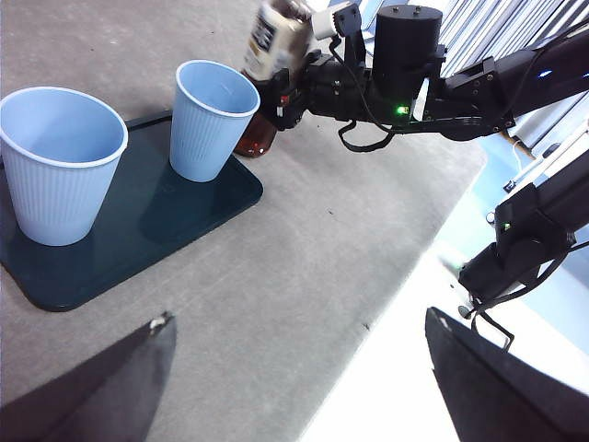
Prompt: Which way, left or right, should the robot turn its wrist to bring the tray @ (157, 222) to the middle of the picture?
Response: Left

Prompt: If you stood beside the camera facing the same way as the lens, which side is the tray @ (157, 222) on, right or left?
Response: Left

